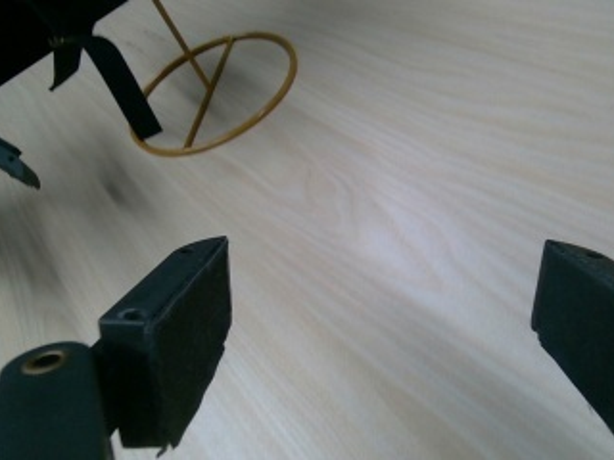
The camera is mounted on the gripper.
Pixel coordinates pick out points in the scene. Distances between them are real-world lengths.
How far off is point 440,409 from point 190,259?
13.6 cm
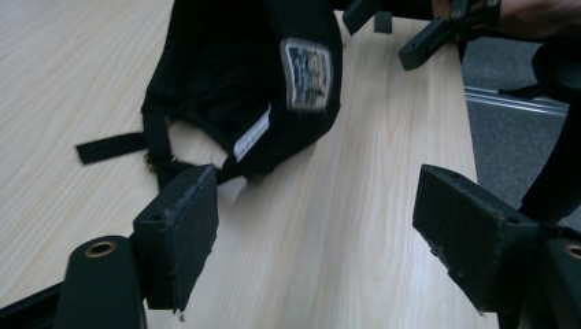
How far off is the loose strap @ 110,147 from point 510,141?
131.9 cm
